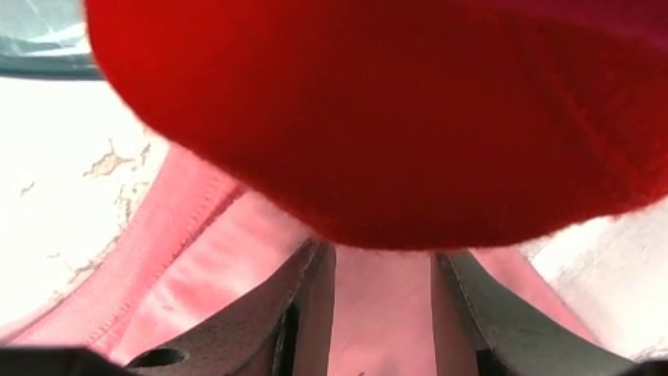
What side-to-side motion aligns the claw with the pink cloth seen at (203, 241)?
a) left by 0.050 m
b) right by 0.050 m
a) left by 0.050 m
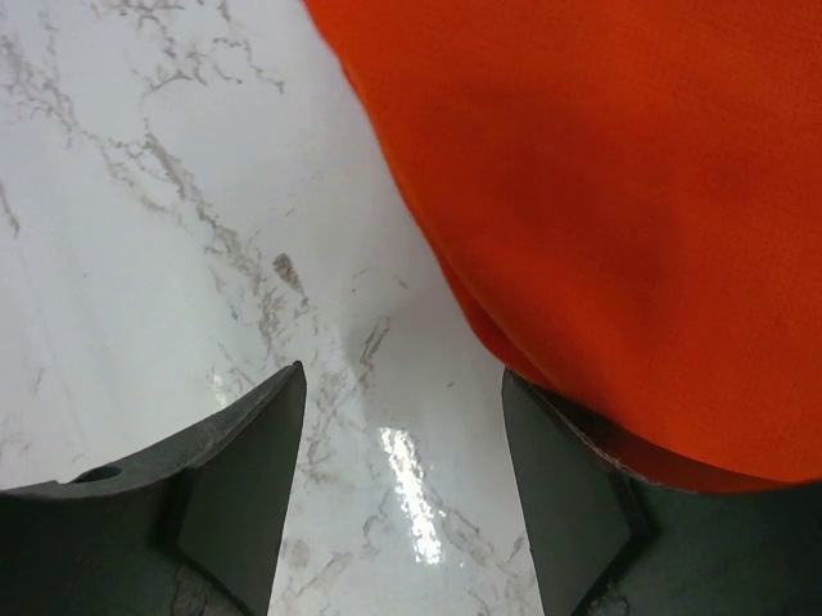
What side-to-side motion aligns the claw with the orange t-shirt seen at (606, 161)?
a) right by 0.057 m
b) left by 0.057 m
a) right by 0.057 m
